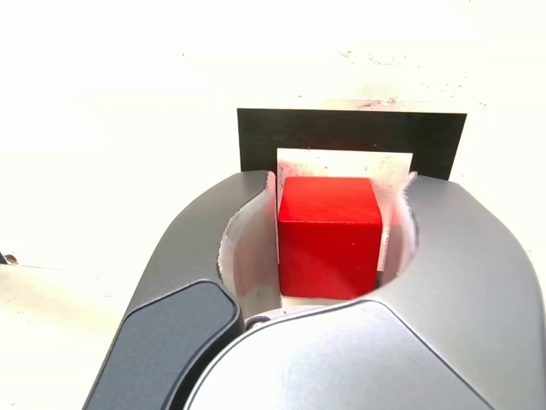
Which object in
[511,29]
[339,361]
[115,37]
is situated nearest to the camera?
[339,361]

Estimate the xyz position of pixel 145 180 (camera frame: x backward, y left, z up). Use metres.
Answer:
(-0.176, 0.066, 0.013)

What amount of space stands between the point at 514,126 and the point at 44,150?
0.737 ft

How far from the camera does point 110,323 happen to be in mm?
244

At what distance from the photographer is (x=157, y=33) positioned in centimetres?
13.8

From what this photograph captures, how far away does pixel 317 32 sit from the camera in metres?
0.130

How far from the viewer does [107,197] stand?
18.5 centimetres

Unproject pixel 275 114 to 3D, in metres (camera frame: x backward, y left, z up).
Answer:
(-0.148, -0.002, 0.040)

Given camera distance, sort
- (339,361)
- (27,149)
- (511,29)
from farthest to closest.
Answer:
(27,149) → (511,29) → (339,361)

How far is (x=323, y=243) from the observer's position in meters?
0.128

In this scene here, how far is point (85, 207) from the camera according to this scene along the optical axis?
191 millimetres

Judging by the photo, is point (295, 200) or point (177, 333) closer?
point (177, 333)

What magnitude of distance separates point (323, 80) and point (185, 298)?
107mm

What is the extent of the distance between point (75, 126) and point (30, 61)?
33mm

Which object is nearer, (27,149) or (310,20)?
(310,20)

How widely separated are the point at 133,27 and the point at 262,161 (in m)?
0.078

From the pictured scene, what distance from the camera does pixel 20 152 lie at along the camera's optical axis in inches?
7.00

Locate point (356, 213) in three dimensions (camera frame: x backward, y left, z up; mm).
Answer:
(-129, -33, -3)

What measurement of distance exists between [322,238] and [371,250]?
0.063ft

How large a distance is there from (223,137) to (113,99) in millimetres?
54

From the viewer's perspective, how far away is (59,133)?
168 mm

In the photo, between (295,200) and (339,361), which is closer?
(339,361)

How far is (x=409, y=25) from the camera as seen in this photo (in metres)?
0.124
